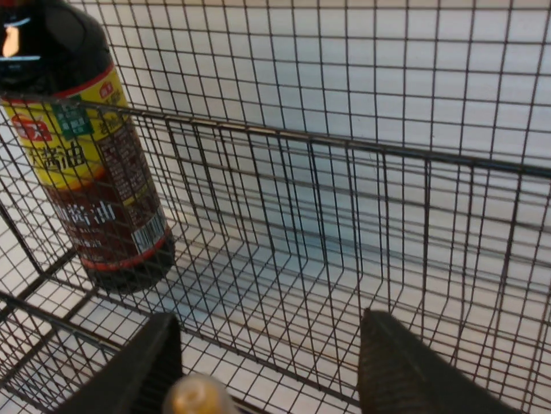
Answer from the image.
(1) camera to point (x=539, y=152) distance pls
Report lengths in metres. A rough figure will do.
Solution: 0.31 m
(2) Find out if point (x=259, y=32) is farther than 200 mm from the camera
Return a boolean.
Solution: True
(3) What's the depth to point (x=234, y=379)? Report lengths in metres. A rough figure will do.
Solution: 0.34 m
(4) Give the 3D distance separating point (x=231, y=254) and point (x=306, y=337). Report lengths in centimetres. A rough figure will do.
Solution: 11 cm
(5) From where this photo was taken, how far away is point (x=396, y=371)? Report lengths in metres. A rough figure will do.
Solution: 0.09 m
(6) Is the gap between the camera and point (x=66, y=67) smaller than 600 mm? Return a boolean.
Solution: True
